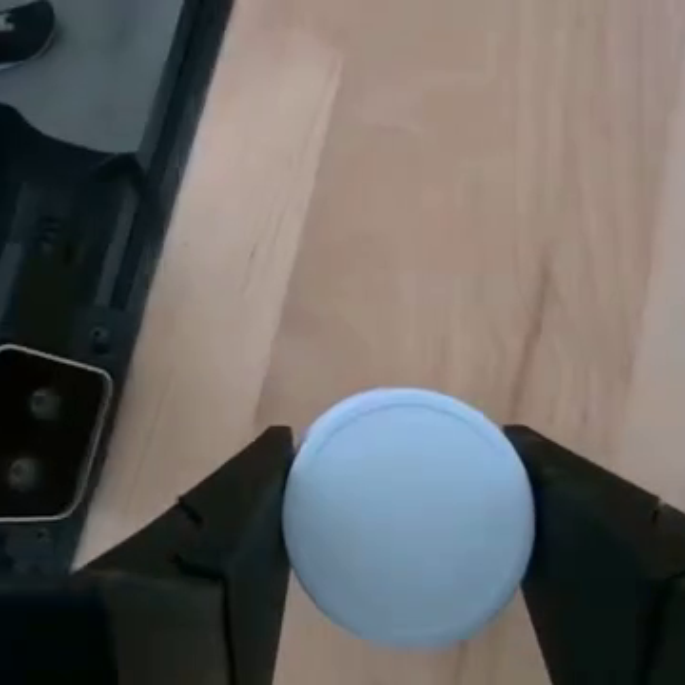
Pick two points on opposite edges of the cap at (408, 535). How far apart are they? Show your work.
Real span: about 3.5 cm
Endpoints: (408, 389), (408, 645)
Span in pixels = 645 - 389 = 256 px
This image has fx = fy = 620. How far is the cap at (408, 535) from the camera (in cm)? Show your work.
Distance = focal length * real span / span in pixels = 620 * 3.5 / 256 = 8.5 cm
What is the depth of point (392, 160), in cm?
15.9
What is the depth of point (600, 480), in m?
0.081
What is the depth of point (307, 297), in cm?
15.9
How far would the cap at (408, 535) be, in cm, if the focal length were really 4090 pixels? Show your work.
Distance = focal length * real span / span in pixels = 4090 * 3.5 / 256 = 55.9 cm
